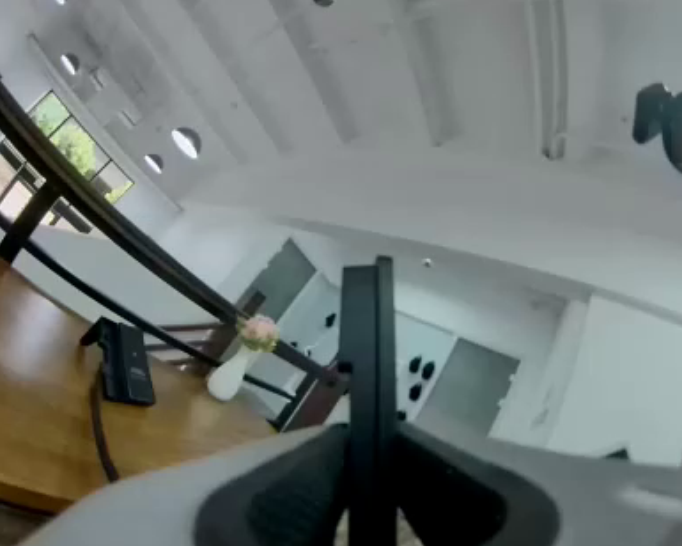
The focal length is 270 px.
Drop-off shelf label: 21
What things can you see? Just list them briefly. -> Wooden table, black device with a cable, white vase with flowers, dark railing, window, ceiling lights, gripper.
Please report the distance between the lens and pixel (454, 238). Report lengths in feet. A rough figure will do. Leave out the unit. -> 7
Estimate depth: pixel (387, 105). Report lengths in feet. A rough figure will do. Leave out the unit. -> 11
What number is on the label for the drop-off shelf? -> The drop-off shelf's label is 21.
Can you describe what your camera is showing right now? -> I see a tilted view of a bright white room with a high beamed ceiling, and a wooden table on the left holding a black device and a white vase of pale flowers.
